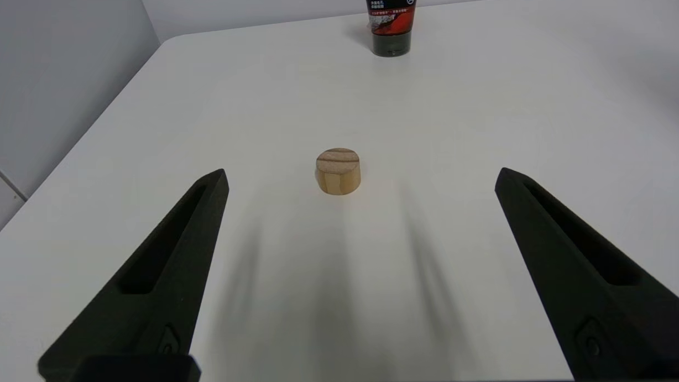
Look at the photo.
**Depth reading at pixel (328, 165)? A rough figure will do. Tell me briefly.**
About 26 cm.

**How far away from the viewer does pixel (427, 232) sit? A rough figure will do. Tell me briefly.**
About 23 cm from the camera.

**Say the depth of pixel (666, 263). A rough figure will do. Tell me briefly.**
20 cm, roughly.

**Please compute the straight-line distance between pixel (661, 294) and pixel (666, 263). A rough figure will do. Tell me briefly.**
Just about 17 cm.

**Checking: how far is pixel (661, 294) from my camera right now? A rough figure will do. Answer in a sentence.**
The camera is 7 cm from pixel (661, 294).

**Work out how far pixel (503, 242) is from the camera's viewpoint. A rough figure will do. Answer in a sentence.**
It's 22 cm away.

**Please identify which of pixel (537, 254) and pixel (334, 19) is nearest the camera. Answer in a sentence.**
Pixel (537, 254) is nearer.

